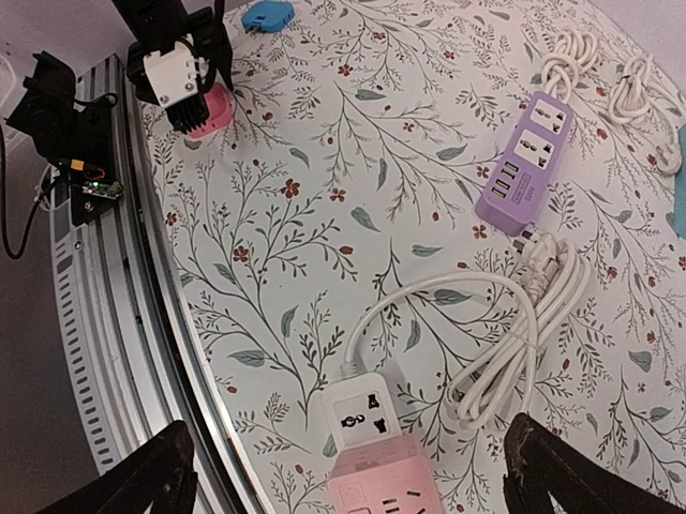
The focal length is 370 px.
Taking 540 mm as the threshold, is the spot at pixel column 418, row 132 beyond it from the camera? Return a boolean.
false
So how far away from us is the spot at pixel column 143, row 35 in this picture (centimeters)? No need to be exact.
I'd estimate 26 cm.
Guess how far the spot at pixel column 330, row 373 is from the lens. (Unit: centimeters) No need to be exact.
28 cm.
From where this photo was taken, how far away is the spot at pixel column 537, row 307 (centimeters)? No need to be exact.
Roughly 25 cm.
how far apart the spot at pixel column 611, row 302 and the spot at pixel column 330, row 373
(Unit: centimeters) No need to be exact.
I get 26 cm.
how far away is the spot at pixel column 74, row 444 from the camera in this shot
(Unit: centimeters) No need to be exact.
The depth is 28 cm.
